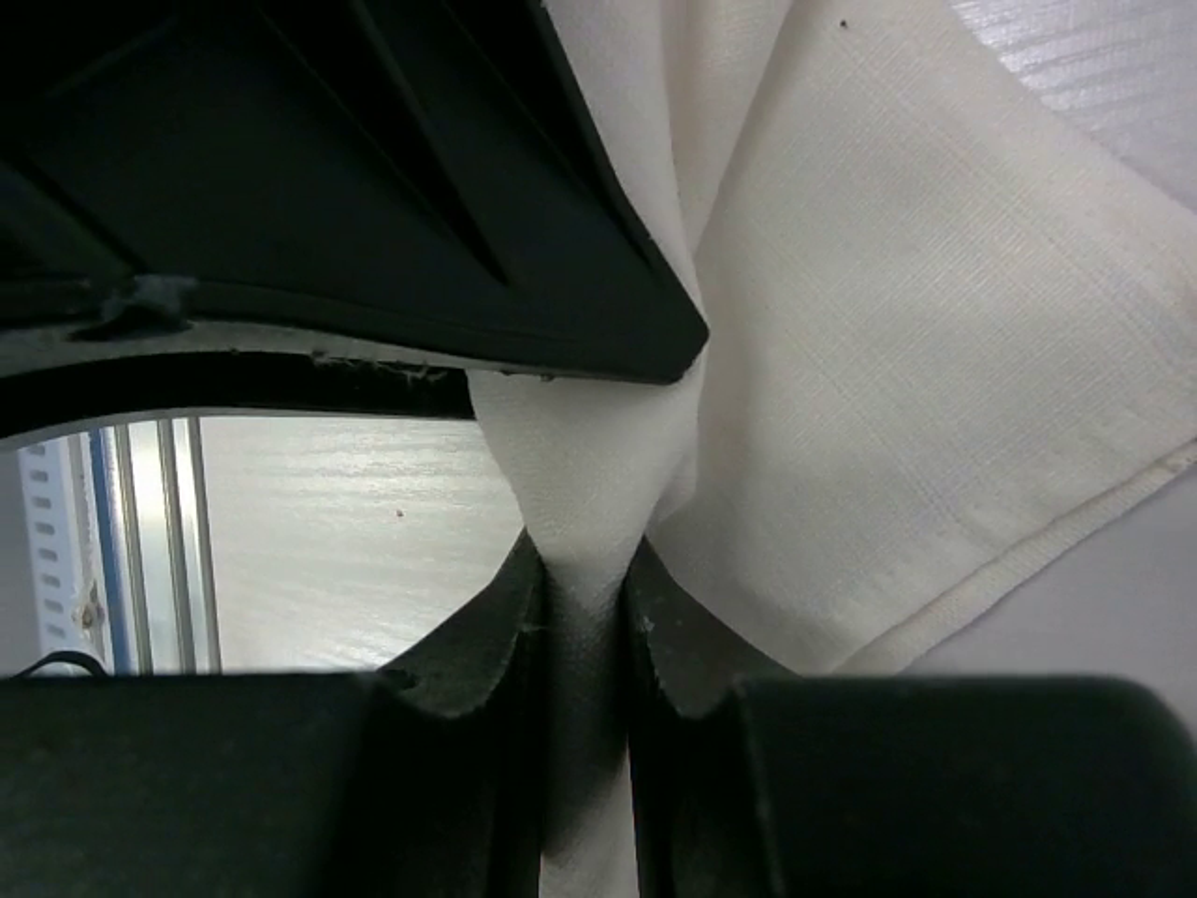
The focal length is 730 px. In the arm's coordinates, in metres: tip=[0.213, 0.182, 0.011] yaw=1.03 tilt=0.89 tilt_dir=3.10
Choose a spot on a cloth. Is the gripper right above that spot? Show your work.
Cloth: at (945, 375)
Where the gripper would land: (608, 543)
Gap right in the picture ≈ 0.064 m
Gap up in the picture ≈ 0.035 m
Picture right, in the arm's axes = (cos(yaw), sin(yaw)) = (cos(1.03), sin(1.03)) = (0.515, 0.857)
Picture up, in the arm's axes = (-sin(yaw), cos(yaw)) = (-0.857, 0.515)
Move = gap right × picture right + gap up × picture up = 0.064 × (0.515, 0.857) + 0.035 × (-0.857, 0.515) = (0.003, 0.073) m
Target = tip + move = (0.213, 0.182) + (0.003, 0.073) = (0.216, 0.255) m
Length of the move = √(0.003² + 0.073²) = 0.073 m
Lined up (within 0.02 m)? 0.073 ≥ 0.02, so no
